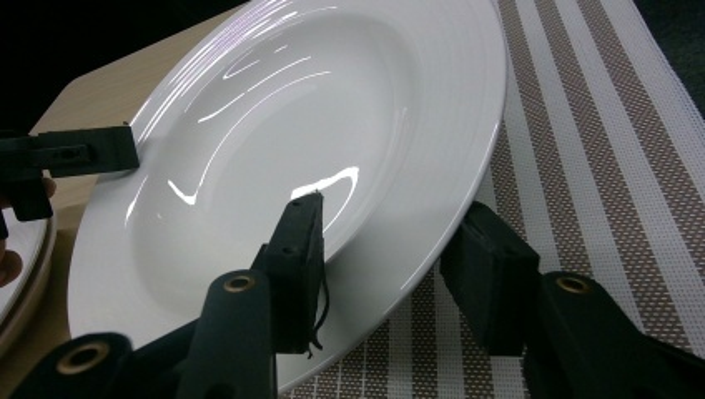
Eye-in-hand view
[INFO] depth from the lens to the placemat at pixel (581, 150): 19 cm.
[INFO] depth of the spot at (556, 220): 17 cm.
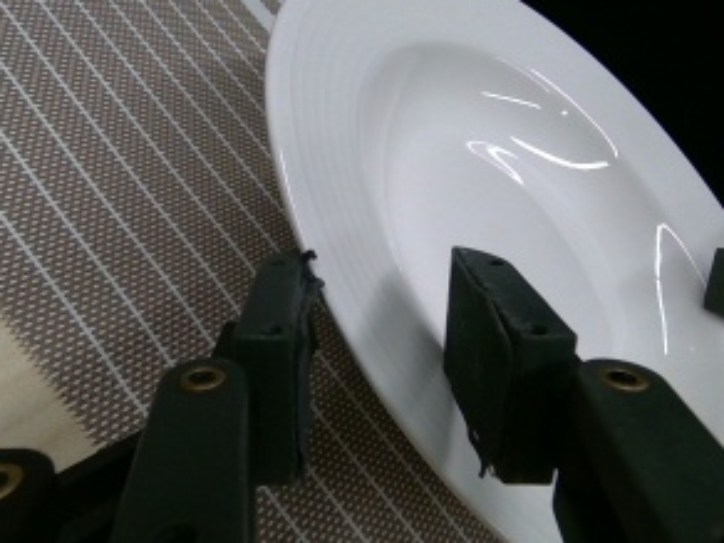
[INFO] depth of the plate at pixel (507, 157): 22 cm.
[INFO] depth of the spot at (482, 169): 21 cm.
